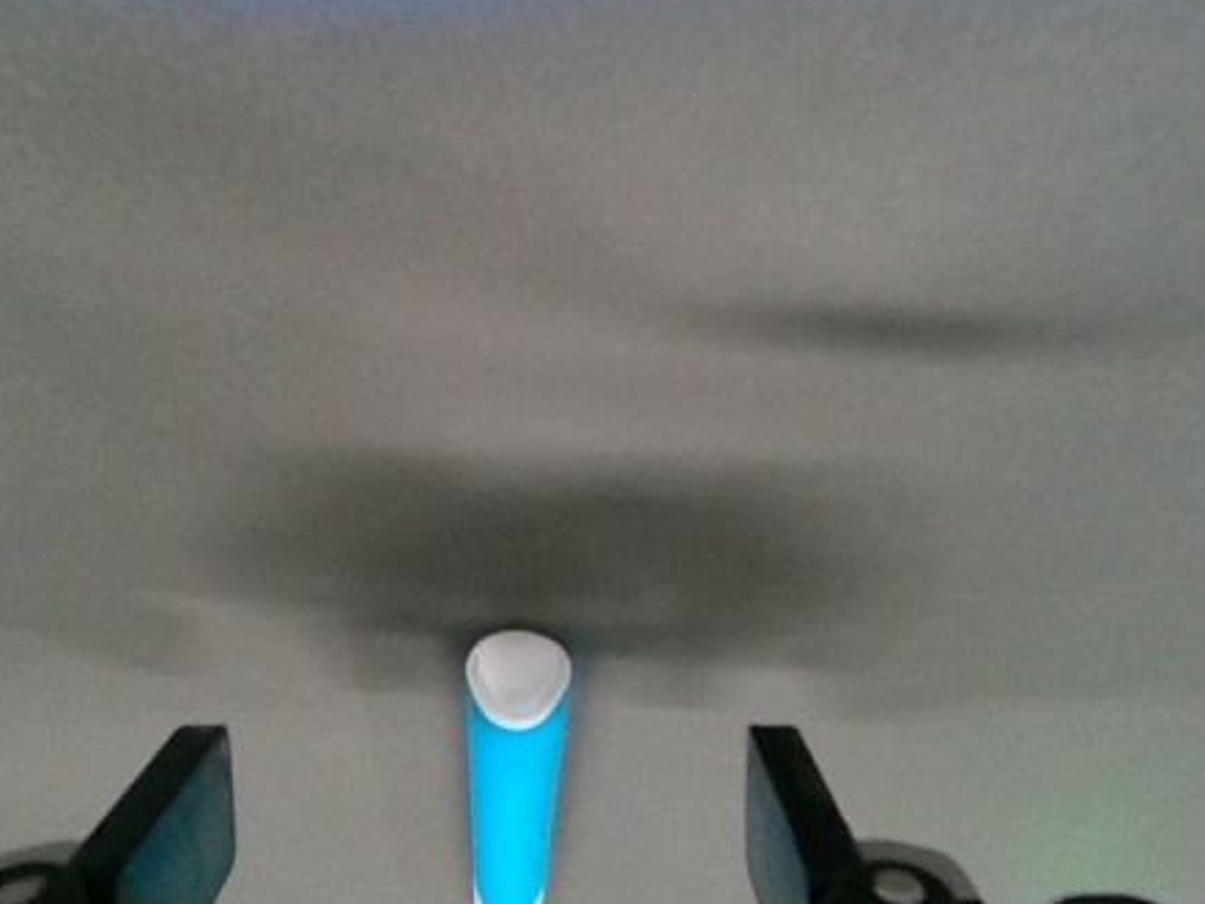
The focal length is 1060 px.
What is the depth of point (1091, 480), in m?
0.119
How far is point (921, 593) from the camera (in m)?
0.138
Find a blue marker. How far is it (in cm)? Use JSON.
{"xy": [516, 798], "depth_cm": 16.7}
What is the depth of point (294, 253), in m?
0.102
